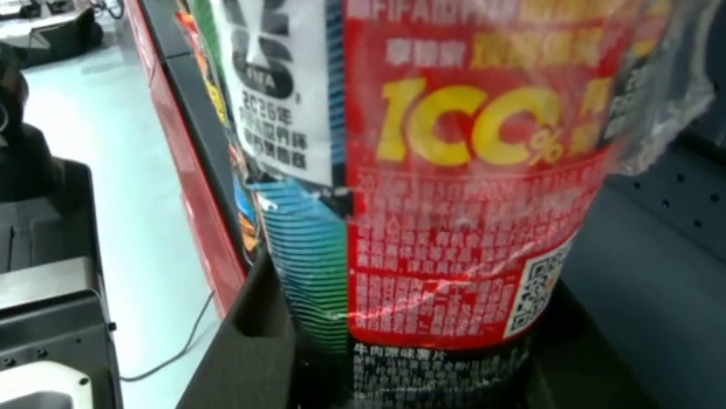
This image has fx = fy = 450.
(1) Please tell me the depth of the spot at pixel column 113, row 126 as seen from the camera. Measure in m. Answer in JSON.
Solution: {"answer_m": 2.084}
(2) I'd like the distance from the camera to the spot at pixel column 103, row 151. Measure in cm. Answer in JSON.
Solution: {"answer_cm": 194.9}
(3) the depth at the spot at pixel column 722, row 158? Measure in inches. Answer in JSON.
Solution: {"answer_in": 12.0}
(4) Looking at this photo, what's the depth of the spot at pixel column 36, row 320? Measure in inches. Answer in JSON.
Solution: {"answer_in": 17.5}
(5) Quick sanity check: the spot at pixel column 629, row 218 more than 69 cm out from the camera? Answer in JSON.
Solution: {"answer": false}
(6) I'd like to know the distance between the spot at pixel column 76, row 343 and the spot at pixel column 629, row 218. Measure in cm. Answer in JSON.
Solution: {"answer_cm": 52.7}
